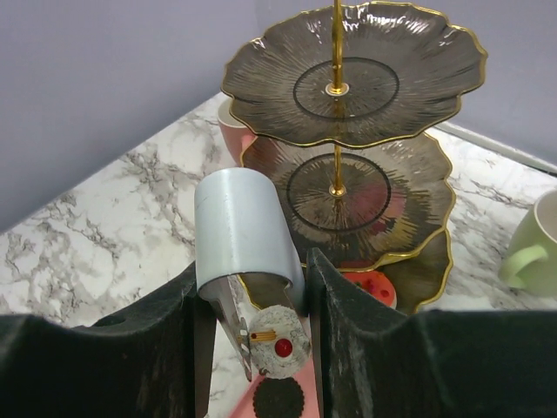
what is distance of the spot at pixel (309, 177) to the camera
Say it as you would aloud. Thirty-five centimetres.
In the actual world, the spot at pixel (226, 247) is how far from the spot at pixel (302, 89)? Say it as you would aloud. Eighteen centimetres.
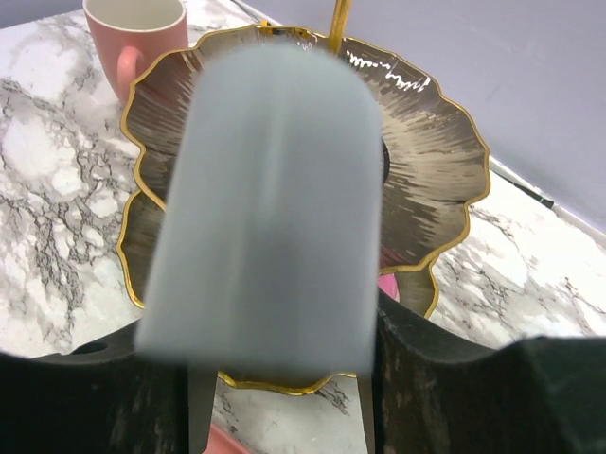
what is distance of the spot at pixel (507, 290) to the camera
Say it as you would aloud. Thirty-four centimetres.
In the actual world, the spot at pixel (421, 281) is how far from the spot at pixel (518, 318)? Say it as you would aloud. Eleven centimetres.
